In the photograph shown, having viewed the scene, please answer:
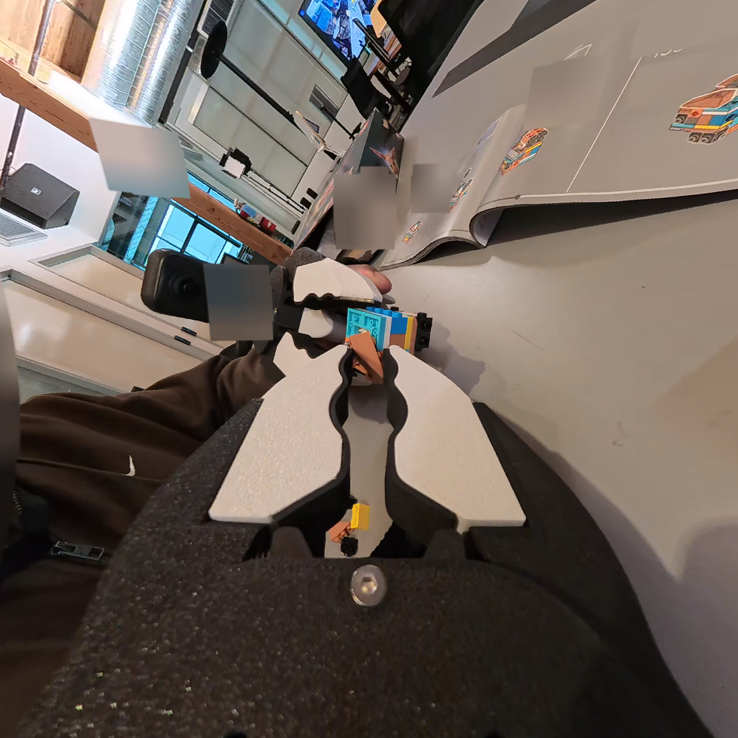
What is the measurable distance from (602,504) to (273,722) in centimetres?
13.2

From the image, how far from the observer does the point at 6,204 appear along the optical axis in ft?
9.898

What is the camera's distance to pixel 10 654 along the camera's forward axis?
0.639ft

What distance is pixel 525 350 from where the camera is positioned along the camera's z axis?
0.587 ft

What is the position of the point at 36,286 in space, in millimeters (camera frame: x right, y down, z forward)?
(-2788, -688, 2598)

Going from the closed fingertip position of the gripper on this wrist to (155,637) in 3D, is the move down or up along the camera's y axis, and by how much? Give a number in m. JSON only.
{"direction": "down", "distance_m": 0.046}

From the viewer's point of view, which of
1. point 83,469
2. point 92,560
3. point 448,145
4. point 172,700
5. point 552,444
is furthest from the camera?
point 448,145

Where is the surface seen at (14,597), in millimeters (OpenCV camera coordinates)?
(-247, 159, 216)

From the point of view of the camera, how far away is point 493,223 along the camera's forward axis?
248 mm

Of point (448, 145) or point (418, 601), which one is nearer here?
point (418, 601)

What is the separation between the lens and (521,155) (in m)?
0.206

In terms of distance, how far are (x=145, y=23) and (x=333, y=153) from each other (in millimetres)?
2725

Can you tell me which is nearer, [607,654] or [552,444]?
[607,654]

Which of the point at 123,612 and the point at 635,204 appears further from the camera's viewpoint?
the point at 635,204

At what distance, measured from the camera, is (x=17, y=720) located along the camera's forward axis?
0.175 meters

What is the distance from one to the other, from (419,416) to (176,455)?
369mm

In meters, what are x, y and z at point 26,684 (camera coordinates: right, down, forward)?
(-0.207, 0.191, 0.188)

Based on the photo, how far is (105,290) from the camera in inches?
122.55

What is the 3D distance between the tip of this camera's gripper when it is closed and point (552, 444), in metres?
0.097

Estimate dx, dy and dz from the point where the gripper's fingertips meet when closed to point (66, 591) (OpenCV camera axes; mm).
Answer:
(-225, 175, 87)

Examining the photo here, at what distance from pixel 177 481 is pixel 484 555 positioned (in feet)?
0.219

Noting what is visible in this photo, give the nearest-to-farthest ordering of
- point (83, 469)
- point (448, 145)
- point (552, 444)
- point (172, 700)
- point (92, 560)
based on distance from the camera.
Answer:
point (172, 700) < point (552, 444) < point (92, 560) < point (83, 469) < point (448, 145)

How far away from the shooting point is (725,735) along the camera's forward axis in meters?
0.080

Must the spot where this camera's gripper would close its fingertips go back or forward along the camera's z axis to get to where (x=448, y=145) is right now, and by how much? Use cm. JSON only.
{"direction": "forward", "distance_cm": 26.9}

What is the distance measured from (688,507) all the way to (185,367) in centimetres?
344.0

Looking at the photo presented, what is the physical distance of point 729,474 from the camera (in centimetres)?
9.8

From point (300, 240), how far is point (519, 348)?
54.5 centimetres
